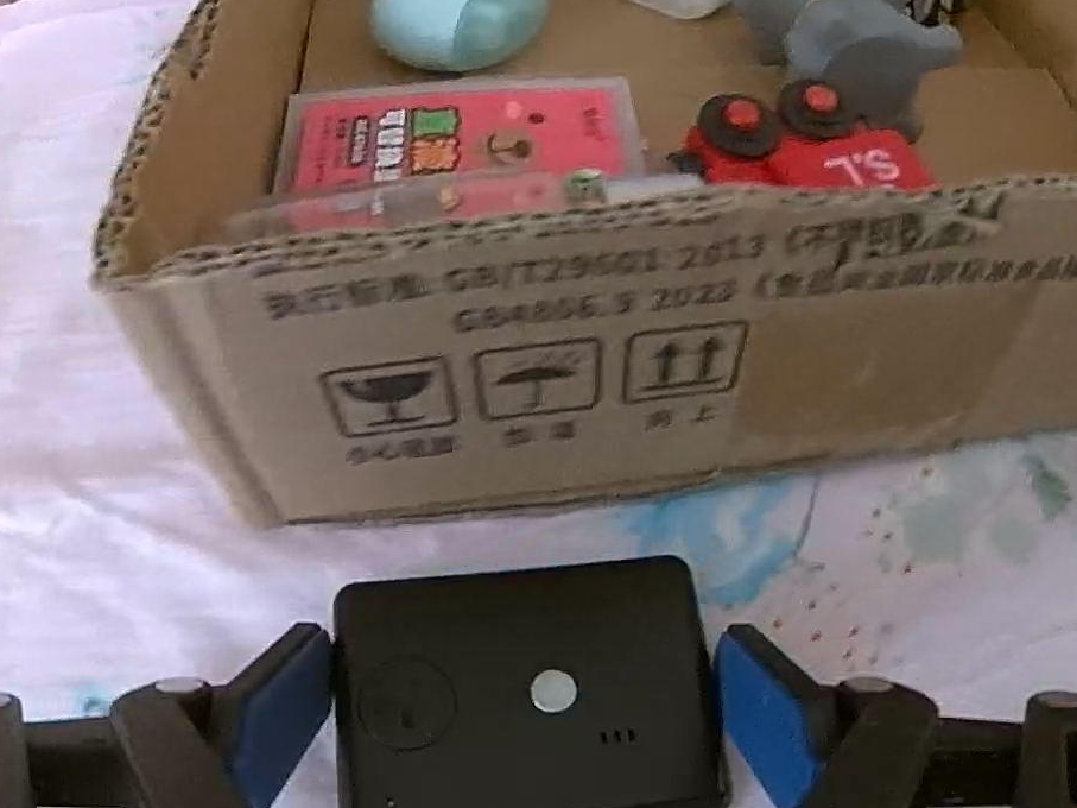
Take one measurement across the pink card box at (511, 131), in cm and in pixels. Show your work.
Physical span ≈ 8.6 cm
Endpoints: (282, 145), (636, 124)
Apparent span = √((636 - 282)² + (145 - 124)²) = 355 px
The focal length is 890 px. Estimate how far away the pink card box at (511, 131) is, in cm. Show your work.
Distance from the camera = focal length × physical span / apparent span = 890 × 8.6 / 355 = 21.6 cm
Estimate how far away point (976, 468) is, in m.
0.180
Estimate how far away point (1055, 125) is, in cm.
22.3
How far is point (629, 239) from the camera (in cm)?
11.6
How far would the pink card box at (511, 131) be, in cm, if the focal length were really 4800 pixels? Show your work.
Distance from the camera = focal length × physical span / apparent span = 4800 × 8.6 / 355 = 116.3 cm
